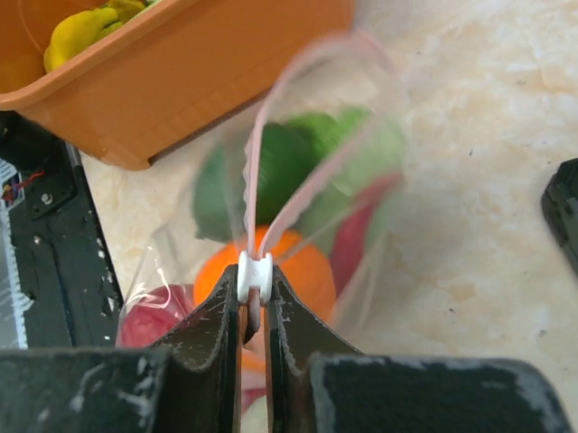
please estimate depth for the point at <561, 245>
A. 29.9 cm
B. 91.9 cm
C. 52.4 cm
A
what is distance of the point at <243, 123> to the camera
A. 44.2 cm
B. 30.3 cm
A
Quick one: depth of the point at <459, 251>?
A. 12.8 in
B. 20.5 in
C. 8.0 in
A
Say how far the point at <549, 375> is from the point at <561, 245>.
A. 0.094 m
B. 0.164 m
A
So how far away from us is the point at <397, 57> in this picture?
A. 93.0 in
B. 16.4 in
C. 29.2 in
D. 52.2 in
B
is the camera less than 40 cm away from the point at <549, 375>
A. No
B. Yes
B
